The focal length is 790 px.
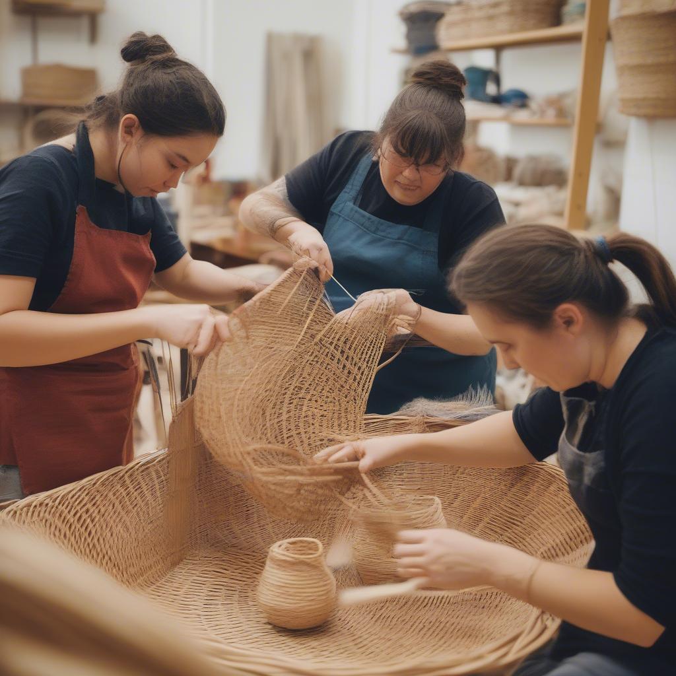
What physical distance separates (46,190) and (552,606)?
1014 mm

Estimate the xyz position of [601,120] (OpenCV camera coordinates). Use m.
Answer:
(1.24, -1.03, 3.71)

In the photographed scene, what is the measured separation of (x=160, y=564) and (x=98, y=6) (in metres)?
5.01

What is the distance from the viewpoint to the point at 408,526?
1379 millimetres

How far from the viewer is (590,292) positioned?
1.05 m

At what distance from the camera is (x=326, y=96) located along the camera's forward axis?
20.7 feet

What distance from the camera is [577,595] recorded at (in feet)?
3.29

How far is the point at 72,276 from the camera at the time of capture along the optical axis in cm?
140

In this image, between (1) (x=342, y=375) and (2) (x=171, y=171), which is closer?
(2) (x=171, y=171)

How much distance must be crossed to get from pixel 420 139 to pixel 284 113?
192 inches

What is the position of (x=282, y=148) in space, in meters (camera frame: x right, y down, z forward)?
(-0.44, -1.49, 6.18)

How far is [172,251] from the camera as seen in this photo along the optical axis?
172 cm

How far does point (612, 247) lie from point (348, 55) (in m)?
5.68

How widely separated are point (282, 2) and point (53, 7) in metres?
1.73

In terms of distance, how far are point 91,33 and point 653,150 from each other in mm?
4260

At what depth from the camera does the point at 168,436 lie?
59.4 inches

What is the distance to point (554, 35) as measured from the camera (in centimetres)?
352

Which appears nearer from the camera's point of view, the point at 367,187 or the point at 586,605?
the point at 586,605

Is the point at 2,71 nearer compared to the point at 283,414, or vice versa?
the point at 283,414

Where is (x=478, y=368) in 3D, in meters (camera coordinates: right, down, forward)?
(0.33, 0.07, 1.86)

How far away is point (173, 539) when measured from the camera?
60.5 inches

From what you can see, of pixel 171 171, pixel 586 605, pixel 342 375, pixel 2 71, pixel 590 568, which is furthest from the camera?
pixel 2 71

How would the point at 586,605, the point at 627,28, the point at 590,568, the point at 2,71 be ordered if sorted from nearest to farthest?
the point at 586,605, the point at 590,568, the point at 627,28, the point at 2,71
